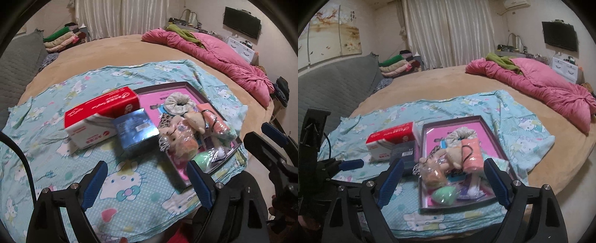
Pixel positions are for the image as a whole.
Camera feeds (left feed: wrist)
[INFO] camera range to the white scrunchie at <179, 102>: 343 mm
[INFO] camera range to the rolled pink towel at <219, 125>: 206 mm
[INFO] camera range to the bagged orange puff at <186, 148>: 206 mm
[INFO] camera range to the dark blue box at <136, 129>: 217 mm
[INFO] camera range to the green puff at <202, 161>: 200 mm
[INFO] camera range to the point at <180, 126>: 247 mm
